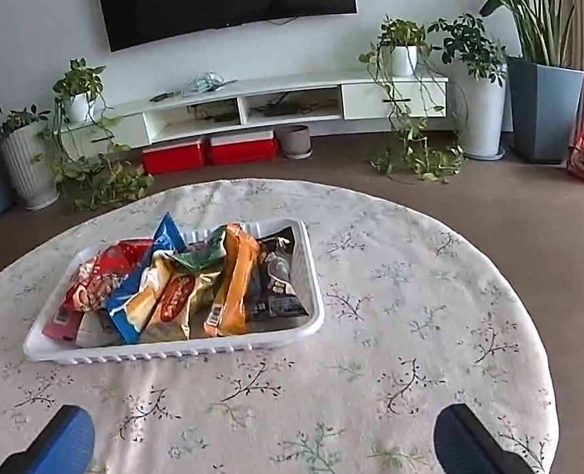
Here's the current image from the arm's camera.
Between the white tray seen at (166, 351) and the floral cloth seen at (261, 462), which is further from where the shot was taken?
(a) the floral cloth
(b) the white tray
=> (b) the white tray
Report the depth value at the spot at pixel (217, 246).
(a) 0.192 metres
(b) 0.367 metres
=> (b) 0.367 metres
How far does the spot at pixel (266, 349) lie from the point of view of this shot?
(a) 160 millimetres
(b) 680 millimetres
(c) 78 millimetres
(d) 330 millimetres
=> (d) 330 millimetres
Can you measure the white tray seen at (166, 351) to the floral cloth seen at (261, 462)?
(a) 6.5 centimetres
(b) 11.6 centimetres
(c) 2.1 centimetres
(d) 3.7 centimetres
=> (b) 11.6 centimetres
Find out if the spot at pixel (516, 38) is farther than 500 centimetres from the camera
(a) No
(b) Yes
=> (a) No
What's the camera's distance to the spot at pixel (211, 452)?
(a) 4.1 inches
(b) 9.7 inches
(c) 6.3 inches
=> (b) 9.7 inches
